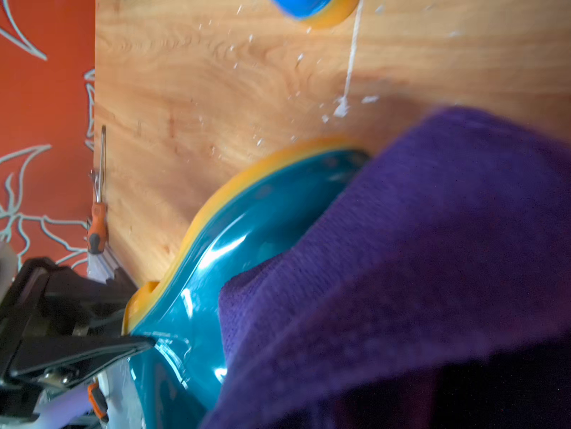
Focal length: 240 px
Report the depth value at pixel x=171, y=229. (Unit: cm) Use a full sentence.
Pixel x=171, y=229 lies at roughly 35.8 cm from the camera.
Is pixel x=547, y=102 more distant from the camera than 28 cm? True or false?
false
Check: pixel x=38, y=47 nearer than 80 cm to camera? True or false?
true
